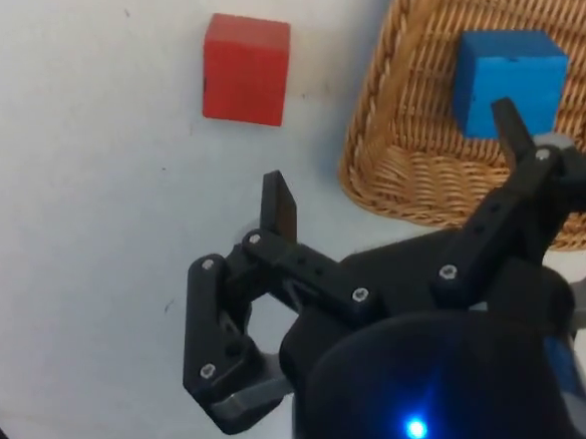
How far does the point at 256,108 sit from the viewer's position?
372 mm

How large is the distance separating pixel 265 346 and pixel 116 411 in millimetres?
176

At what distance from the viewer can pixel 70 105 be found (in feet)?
1.402

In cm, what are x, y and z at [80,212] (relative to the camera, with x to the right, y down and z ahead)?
(-16.4, -0.5, 47.6)

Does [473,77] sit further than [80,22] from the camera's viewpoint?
No

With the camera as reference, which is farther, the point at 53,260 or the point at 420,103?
the point at 53,260

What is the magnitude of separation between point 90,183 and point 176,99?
98mm

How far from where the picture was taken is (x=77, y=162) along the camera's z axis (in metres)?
0.452

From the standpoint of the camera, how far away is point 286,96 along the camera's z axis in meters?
0.420

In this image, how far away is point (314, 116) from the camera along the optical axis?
42.8 cm

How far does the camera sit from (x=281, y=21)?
1.287 feet

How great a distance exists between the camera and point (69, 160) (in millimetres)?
451

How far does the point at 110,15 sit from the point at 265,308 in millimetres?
261

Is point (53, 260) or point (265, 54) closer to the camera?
point (265, 54)

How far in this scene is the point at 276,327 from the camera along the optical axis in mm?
538

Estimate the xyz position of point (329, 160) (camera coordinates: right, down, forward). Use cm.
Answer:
(2.7, -4.3, 44.7)

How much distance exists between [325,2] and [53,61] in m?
0.182

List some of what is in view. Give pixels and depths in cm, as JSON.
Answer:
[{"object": "red block", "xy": [246, 69], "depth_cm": 35.8}, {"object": "blue block", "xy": [508, 82], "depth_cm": 34.1}, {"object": "wicker basket", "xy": [381, 132], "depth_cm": 40.1}]
